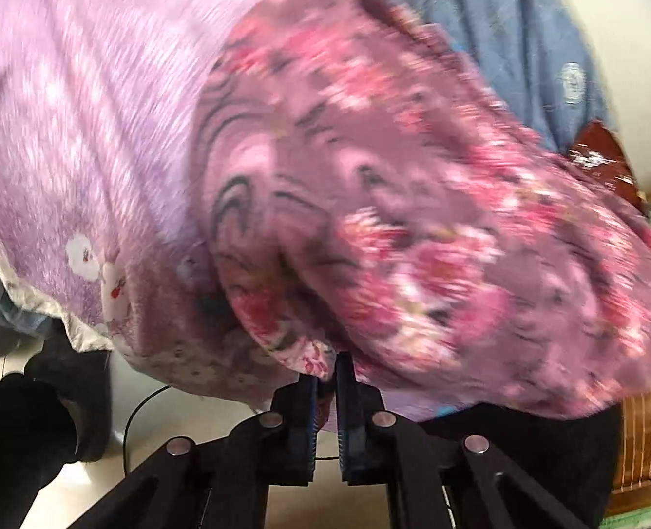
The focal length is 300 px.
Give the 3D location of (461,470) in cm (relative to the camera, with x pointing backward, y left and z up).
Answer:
(-5.6, -3.4, -5.1)

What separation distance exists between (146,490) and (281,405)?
49 millimetres

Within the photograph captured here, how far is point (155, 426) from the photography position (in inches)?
11.80

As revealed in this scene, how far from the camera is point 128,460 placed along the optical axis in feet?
0.85

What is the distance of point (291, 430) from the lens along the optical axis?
2.92 inches

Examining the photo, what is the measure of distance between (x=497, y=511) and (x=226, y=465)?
0.06 meters

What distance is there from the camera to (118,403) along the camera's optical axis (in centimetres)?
28.8

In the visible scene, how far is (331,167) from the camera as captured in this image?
3.52 inches

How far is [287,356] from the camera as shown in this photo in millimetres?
100

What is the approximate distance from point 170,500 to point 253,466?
0.072 ft

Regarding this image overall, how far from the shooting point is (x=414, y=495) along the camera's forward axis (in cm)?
4.6

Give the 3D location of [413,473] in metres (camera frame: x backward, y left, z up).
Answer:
(-0.052, -0.020, -0.046)

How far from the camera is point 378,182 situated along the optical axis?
0.09m

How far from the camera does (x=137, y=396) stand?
1.008 feet

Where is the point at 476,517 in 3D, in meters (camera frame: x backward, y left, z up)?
(-0.041, -0.033, -0.054)

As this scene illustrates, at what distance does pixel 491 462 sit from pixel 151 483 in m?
0.08
